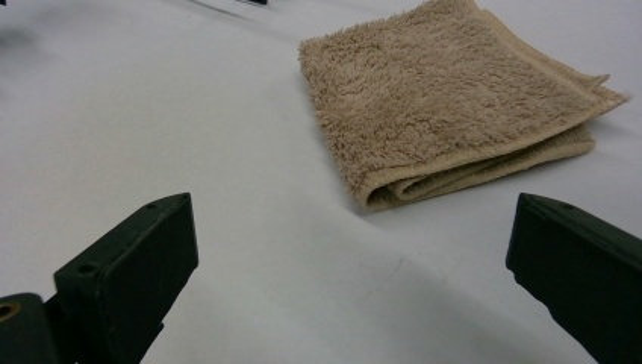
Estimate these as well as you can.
Find the towel. Give the pixel, then the depth in millimetres.
(445, 97), 171 millimeters
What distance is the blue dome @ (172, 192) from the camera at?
blue dome not visible
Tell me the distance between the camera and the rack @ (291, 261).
rack not found
depth check: point (515, 140) vs point (37, 28), which is farther
point (37, 28)
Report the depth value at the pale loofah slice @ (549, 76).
not visible
